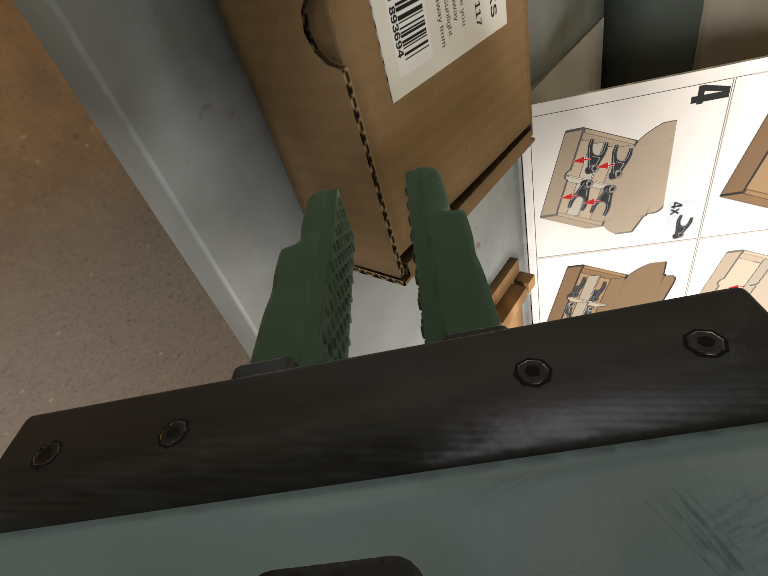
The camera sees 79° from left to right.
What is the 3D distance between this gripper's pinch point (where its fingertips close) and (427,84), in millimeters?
58

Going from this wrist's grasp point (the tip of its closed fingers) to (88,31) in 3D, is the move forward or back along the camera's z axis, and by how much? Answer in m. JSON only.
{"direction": "back", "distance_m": 0.022}

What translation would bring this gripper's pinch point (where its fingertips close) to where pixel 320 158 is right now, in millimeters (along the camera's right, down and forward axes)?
(-22, -21, 21)

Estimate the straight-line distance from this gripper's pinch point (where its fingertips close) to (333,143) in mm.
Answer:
31

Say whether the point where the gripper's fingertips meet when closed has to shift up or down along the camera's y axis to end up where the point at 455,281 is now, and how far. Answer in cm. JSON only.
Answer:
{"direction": "down", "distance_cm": 2.5}

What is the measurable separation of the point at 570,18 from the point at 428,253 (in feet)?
1.241

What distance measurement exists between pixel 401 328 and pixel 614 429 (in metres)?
0.242

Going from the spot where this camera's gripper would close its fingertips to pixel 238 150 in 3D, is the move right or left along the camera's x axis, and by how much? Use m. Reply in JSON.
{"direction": "left", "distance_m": 0.052}

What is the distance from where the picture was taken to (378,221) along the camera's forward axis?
17.4 centimetres

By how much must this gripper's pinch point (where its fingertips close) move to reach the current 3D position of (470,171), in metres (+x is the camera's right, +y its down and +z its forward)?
(0.042, -0.027, 0.064)

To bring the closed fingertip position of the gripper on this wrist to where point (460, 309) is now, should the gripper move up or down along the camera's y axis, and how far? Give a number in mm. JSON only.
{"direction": "down", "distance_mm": 31}

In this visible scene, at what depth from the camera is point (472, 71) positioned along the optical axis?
194 mm

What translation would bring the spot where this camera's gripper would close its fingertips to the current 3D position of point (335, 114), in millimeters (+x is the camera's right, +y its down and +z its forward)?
(-14, -30, 1)

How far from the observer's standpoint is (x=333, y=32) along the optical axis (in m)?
0.136

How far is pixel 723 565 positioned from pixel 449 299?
0.059 m

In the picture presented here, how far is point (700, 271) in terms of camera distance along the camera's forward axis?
416 millimetres

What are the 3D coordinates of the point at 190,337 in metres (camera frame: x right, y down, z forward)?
(-0.462, 0.118, 1.110)

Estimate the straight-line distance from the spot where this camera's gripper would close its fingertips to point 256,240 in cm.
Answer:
6.4

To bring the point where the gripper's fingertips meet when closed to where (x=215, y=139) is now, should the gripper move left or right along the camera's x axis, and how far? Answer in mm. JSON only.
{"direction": "left", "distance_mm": 58}

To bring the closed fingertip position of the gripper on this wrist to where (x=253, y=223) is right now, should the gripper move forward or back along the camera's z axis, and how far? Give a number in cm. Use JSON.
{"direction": "forward", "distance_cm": 3.6}
